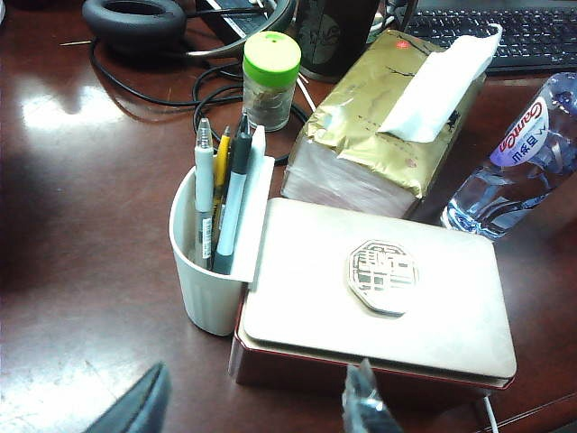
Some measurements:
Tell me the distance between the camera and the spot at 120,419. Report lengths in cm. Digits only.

7.7

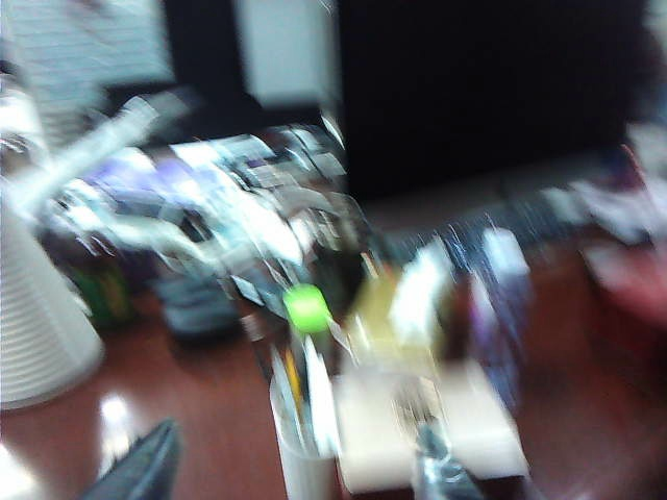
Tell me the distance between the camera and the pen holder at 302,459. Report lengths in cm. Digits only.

40.1

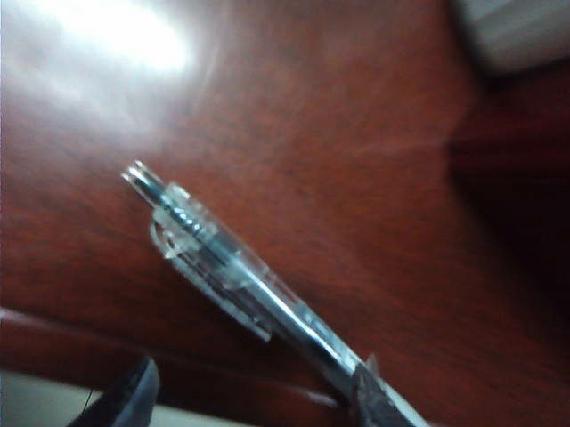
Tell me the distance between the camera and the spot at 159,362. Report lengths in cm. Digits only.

10.9

